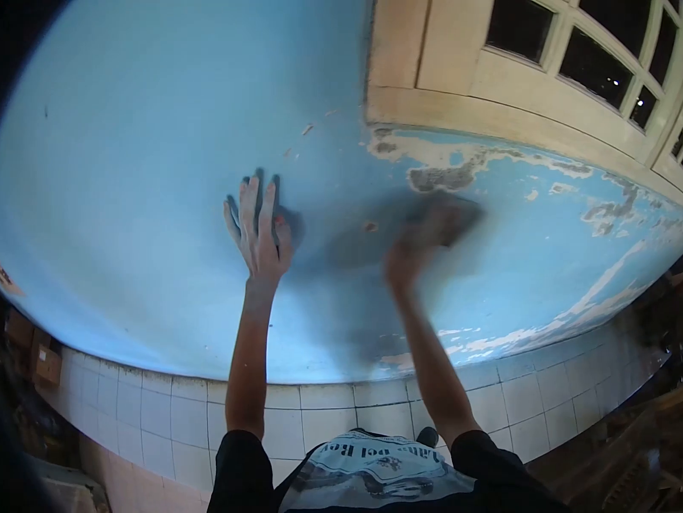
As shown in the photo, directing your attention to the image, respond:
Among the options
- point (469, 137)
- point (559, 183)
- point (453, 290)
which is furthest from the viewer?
point (453, 290)

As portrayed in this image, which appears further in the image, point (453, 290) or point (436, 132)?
point (453, 290)

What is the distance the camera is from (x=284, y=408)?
1.28m

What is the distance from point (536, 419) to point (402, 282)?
5.413ft

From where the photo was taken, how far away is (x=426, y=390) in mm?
355

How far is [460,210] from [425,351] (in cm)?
21.9

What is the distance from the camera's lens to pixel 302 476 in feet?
0.94

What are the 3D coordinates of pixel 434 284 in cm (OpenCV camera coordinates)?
(19.0, 5.8, 51.4)

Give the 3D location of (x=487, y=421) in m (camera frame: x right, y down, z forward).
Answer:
(0.814, 0.971, 1.137)

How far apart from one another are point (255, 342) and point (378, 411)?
1228 mm

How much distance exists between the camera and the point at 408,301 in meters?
0.39

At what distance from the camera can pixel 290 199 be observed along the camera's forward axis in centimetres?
34.0

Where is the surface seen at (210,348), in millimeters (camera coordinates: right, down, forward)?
(-745, 495, 1272)

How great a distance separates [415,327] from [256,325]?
0.24 metres

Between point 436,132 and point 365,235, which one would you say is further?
point 365,235

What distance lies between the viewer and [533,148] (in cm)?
26.4

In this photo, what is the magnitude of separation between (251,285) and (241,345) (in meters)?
0.09

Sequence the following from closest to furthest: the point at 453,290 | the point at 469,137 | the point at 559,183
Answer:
1. the point at 469,137
2. the point at 559,183
3. the point at 453,290

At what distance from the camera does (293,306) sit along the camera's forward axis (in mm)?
584

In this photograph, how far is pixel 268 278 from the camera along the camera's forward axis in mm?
371

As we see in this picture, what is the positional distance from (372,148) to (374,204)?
0.09 m

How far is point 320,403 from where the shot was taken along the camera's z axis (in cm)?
129.3

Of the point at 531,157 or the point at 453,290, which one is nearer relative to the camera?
the point at 531,157
